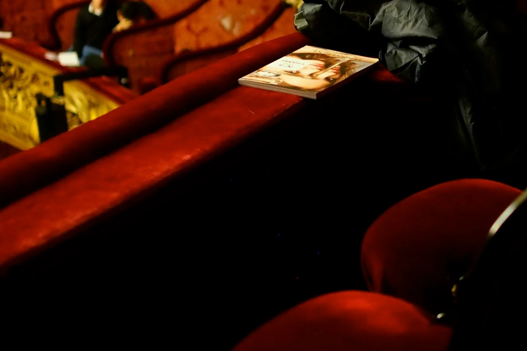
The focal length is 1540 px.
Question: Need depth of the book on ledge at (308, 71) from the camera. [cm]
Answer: 321 cm.

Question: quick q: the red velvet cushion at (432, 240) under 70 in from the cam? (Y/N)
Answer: N.

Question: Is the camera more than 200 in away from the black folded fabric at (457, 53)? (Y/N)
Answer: N.

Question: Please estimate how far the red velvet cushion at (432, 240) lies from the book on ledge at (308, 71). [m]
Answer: 0.53 m.

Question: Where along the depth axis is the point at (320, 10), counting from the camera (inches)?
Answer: 137 in.

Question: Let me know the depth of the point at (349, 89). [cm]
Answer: 324 cm.

